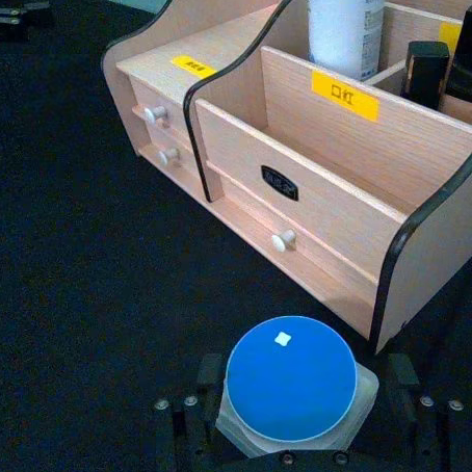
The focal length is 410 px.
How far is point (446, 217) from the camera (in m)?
0.18
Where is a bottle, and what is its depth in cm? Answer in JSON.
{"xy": [345, 14], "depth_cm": 22.4}
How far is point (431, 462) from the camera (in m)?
0.12
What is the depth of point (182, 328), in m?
0.25
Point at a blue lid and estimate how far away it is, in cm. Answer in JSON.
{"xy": [292, 372], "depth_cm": 16.4}
